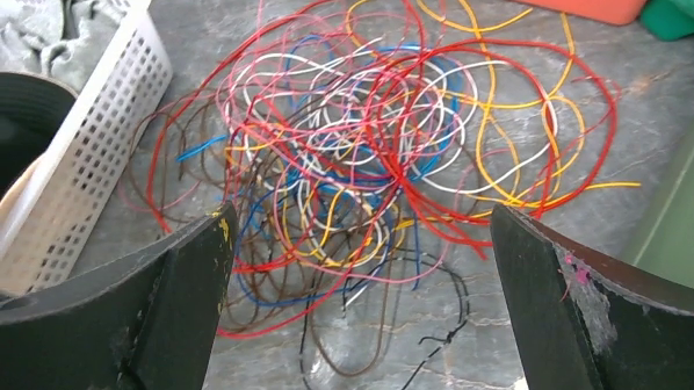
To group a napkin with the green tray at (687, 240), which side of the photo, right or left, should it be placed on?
Right.
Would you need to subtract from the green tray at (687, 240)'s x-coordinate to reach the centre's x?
Yes.
